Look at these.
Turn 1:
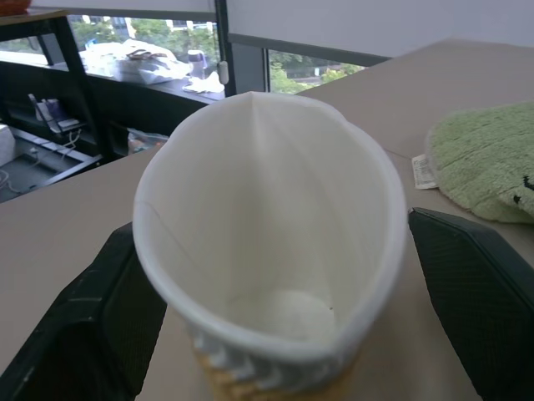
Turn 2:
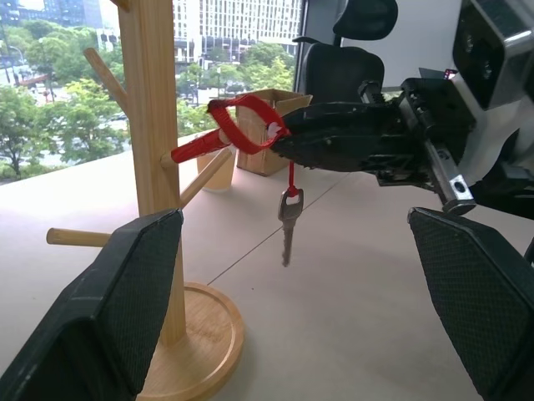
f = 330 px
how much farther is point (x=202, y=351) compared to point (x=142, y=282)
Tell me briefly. The gap is 20 centimetres.
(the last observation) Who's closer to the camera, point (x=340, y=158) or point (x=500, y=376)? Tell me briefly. The nearer one is point (x=500, y=376).
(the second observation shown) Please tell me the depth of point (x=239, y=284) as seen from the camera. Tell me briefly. It's 36 centimetres away.
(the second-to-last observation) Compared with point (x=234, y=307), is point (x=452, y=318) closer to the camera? Yep
